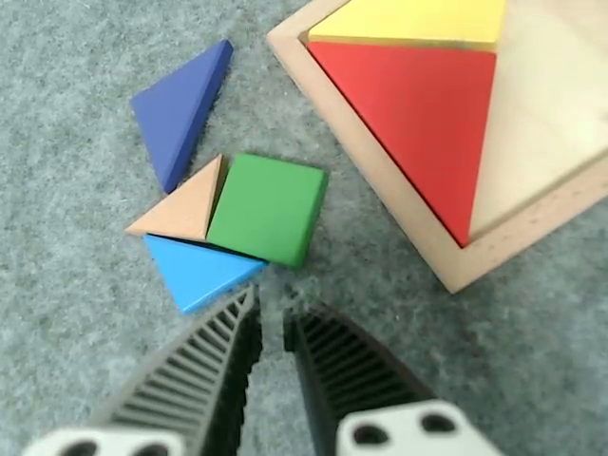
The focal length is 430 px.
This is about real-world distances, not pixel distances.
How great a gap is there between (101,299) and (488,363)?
0.15 m

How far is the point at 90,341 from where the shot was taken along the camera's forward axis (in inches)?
6.72

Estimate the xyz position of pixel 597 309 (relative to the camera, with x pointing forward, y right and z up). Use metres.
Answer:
(0.131, 0.090, -0.024)

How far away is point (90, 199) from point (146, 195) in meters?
0.03

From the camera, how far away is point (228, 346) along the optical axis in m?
0.10

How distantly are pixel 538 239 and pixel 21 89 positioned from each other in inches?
9.42

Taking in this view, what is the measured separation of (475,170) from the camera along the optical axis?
0.14m

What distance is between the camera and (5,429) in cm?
17.1

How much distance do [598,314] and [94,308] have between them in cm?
17.9

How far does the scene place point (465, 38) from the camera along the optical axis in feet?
0.50

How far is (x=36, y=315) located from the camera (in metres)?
0.18

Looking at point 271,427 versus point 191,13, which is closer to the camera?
point 271,427

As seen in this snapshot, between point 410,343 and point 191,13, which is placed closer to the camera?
point 410,343

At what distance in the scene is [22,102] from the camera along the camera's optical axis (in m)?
0.21

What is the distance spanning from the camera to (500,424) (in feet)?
0.43

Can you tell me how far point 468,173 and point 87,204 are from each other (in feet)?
0.51

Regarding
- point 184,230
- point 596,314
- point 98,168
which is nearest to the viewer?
point 596,314

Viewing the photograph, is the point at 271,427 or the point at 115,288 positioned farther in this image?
the point at 115,288

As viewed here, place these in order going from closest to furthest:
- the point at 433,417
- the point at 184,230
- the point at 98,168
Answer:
1. the point at 433,417
2. the point at 184,230
3. the point at 98,168

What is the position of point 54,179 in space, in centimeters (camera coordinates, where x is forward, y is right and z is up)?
(19.4, -11.1, 2.4)

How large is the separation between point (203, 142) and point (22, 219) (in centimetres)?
9.1

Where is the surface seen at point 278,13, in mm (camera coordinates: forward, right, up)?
(185, -10, 94)

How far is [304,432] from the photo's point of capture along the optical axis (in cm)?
14.3
